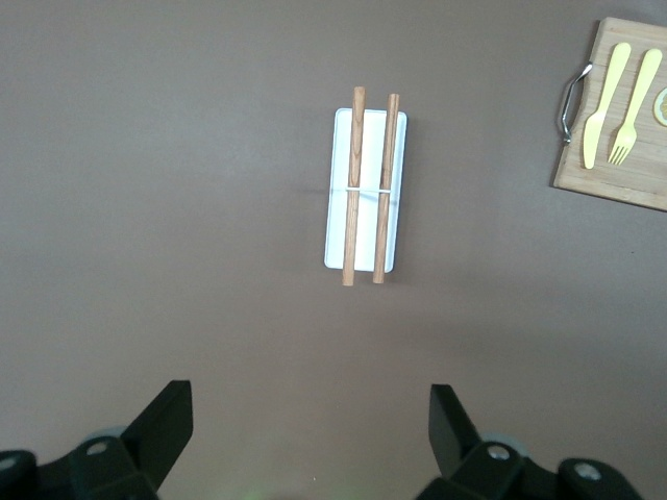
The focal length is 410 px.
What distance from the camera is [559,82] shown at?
585mm

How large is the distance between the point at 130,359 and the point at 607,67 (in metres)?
0.860

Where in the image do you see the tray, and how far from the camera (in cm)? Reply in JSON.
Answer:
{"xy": [367, 223], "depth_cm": 57.4}

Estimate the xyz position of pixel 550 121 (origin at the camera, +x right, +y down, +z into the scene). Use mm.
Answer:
(316, -197, 592)

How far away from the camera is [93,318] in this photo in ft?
2.195

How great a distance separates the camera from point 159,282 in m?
0.655

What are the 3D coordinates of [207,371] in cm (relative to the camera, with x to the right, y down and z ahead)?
(-21.5, 19.5, 67.0)

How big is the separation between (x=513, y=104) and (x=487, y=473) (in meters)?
0.609

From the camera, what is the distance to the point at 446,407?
0.425ft

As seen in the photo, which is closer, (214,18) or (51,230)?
(214,18)

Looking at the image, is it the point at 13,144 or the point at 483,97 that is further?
the point at 13,144

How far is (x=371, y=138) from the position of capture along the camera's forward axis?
58.1cm

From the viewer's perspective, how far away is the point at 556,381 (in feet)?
2.102

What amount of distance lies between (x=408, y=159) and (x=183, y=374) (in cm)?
50.4

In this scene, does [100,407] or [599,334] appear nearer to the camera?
[599,334]

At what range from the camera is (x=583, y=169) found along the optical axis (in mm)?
585

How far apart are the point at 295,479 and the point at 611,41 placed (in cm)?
83.4

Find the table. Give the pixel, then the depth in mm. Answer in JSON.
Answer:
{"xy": [311, 418], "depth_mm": 671}

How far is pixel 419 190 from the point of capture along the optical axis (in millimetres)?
615
